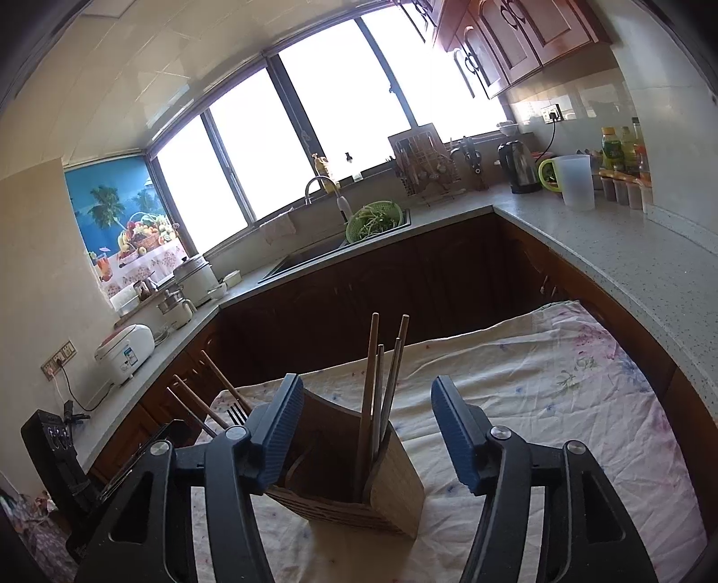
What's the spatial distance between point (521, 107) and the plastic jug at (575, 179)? 106.1 centimeters
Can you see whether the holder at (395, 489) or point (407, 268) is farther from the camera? point (407, 268)
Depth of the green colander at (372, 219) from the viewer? 131.5 centimeters
